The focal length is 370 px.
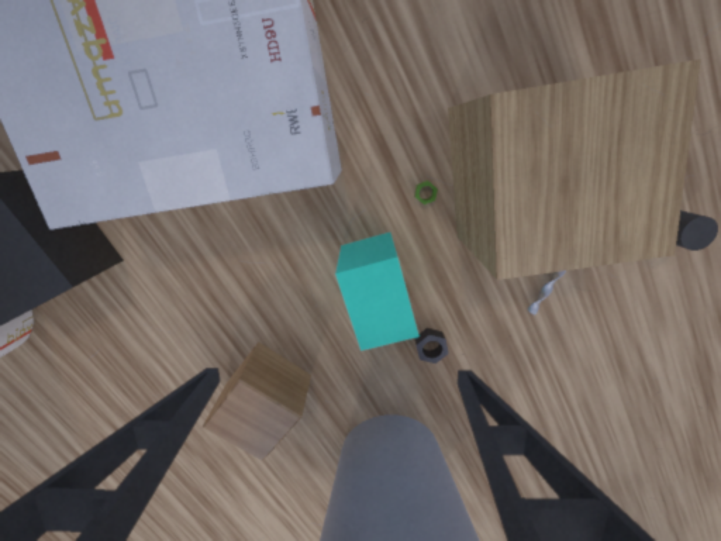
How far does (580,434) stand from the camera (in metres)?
0.230

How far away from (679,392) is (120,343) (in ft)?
1.062

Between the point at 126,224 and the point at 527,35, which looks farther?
the point at 126,224

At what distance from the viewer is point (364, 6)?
0.156 meters

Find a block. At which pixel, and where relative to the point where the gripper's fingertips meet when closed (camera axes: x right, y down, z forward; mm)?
(375, 292), offset (12, -19, 53)

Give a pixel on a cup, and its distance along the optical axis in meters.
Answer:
(395,486), 0.172 meters

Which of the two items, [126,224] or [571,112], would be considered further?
[126,224]

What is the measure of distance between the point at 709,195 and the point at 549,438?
158mm

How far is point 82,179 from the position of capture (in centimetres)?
12.9

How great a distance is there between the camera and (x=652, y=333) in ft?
0.677

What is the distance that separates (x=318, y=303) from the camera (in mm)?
202

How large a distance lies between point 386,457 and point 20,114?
0.204 meters

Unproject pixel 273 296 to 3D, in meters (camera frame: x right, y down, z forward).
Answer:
(-0.046, 0.014, 0.201)

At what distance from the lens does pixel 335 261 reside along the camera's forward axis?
0.194 metres

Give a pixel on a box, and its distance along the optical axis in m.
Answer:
(164, 103), 0.121 m

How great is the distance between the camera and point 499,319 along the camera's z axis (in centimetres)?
20.4

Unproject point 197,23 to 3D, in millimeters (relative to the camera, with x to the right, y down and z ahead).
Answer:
(-49, -75, 113)

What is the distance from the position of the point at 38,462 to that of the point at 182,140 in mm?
253

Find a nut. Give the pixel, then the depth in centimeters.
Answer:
[431, 197], 17.8 centimeters

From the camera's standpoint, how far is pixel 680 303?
0.200 metres

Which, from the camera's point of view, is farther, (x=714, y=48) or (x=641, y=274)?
(x=641, y=274)
